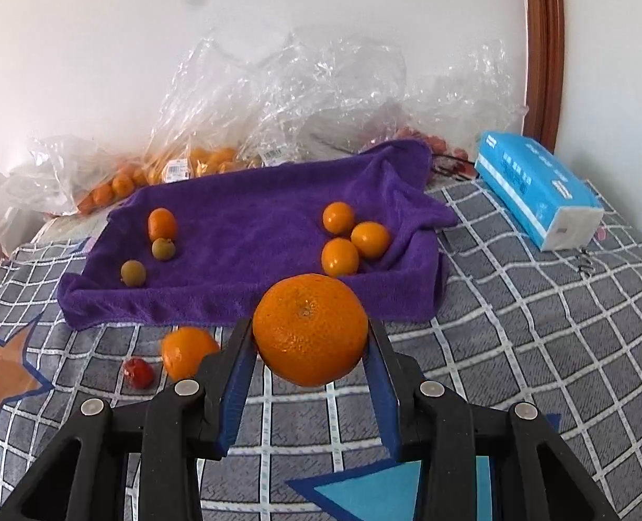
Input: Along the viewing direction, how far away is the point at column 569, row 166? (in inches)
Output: 17.4in
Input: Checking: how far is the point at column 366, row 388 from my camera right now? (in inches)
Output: 7.9in
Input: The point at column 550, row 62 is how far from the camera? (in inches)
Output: 15.0in
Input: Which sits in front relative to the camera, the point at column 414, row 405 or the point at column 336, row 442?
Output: the point at column 414, row 405
